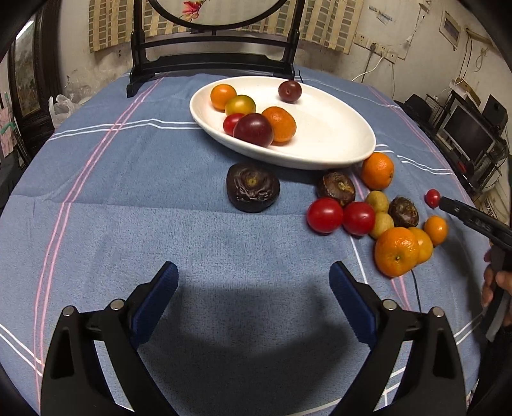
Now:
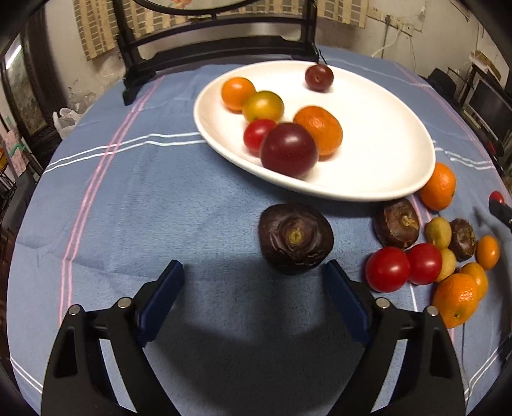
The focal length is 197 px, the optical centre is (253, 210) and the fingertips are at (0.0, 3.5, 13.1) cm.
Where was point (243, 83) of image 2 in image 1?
[228, 89]
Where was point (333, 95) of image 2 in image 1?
[301, 106]
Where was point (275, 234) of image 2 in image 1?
[237, 177]
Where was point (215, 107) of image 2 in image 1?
[205, 104]
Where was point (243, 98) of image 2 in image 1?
[226, 99]
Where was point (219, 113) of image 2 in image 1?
[208, 109]
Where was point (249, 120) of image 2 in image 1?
[229, 114]
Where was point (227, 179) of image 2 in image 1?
[208, 152]
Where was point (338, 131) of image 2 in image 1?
[292, 123]
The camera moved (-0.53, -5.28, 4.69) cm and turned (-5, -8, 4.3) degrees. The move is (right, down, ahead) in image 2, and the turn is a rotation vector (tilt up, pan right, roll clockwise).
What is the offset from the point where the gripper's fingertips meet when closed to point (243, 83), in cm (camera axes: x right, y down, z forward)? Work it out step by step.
Same point in image 1: (228, 89)
Lens distortion: too large to triangulate
Depth by eye: about 17.3 cm
Right of the camera: about -1.0 cm
Down from the camera: about -13.1 cm
Offset = (right, down, depth) - fingertips = (-1.0, -13.1, 17.3) - (0.0, 3.5, 13.1) = (-1.0, -16.6, 4.2) cm
Between the fingers? no
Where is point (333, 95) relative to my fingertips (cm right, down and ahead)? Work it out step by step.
Same point in image 1: (301, 106)
Lens distortion: too large to triangulate
Depth by eye: about 22.1 cm
Right of the camera: about 11.1 cm
Down from the camera: about -15.9 cm
Offset = (right, down, depth) - fingertips = (11.1, -15.9, 22.1) - (0.0, 3.5, 13.1) = (11.1, -19.4, 9.0) cm
Between the fingers? no
